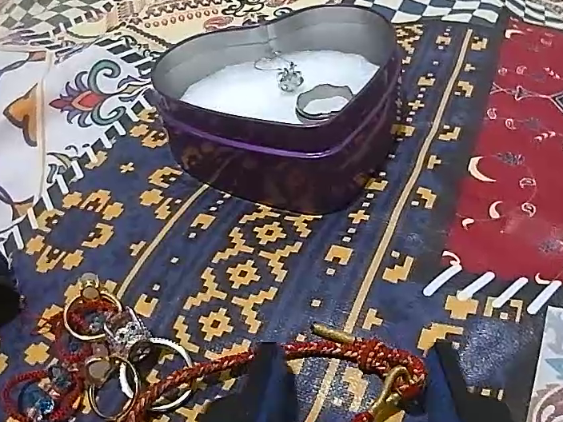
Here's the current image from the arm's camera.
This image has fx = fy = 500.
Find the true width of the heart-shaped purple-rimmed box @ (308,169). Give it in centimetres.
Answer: 8.7
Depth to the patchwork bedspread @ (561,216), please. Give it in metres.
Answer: 0.154
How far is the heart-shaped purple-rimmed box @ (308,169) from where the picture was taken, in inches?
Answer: 6.0
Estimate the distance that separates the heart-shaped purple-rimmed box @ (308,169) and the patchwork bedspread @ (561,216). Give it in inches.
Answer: 3.3
